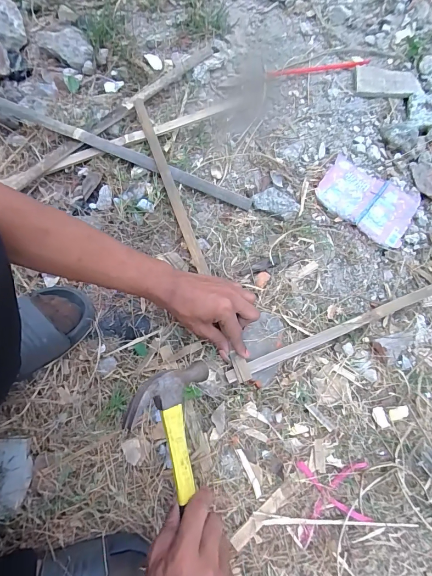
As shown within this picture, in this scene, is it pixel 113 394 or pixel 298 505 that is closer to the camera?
pixel 298 505

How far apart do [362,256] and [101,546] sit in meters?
0.529

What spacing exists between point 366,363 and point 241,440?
0.203m

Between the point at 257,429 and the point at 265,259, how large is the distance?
24.2 cm

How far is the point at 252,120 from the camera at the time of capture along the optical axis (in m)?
0.560

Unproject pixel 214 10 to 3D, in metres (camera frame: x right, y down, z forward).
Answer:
(-0.002, -0.536, 0.614)

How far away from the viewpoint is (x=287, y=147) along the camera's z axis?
0.552 metres

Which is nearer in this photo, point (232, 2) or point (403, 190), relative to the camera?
point (403, 190)

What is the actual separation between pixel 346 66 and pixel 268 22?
177 millimetres

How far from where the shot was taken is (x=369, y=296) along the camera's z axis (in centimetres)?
48.0

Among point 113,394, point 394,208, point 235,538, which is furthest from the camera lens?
point 394,208

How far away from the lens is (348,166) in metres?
0.539

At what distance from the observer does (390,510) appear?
39.2cm

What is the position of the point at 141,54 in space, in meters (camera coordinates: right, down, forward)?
(-0.142, -0.449, 0.612)

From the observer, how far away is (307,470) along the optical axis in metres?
0.405

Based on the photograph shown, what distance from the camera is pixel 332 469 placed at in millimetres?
404

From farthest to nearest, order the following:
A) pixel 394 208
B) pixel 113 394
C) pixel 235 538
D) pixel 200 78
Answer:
1. pixel 200 78
2. pixel 394 208
3. pixel 113 394
4. pixel 235 538

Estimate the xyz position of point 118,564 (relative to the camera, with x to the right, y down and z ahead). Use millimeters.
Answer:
(-112, 317, 365)

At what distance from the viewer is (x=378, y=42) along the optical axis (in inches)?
23.33

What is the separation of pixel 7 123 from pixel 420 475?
0.866 meters

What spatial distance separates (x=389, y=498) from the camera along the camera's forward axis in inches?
15.56

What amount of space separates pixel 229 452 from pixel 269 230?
12.99 inches

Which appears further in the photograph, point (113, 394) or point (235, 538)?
point (113, 394)
